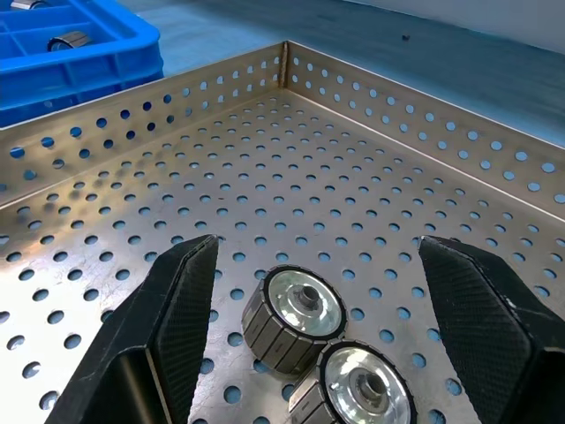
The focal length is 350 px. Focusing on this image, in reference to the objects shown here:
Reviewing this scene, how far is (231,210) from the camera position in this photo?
191 millimetres

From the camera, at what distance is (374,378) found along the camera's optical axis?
0.357ft

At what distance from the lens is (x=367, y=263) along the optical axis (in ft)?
0.56

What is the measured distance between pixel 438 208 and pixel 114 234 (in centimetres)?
18.0

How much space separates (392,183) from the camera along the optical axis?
0.707ft

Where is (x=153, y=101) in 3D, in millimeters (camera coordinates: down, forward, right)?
(-71, 217, -79)

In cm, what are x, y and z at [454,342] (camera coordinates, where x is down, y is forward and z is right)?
(3.1, 8.3, 4.2)

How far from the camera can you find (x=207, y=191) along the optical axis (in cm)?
20.0

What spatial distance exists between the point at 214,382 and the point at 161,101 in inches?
6.78

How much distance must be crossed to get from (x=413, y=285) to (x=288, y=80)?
20.3 cm

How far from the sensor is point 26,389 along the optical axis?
0.12m

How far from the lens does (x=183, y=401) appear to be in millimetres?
71

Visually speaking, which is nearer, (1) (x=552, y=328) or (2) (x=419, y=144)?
(1) (x=552, y=328)

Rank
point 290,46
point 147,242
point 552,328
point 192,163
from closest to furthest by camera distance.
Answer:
point 552,328, point 147,242, point 192,163, point 290,46

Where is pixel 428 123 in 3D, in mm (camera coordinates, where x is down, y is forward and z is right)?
(-62, 233, 101)

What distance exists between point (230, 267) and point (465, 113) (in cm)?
17.4

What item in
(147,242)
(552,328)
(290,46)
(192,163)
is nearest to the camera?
(552,328)

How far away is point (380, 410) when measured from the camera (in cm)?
10.3

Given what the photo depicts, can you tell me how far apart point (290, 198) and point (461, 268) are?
12.5 cm

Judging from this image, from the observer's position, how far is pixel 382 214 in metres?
0.20

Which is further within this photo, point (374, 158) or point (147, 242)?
point (374, 158)

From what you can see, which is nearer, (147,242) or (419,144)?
(147,242)
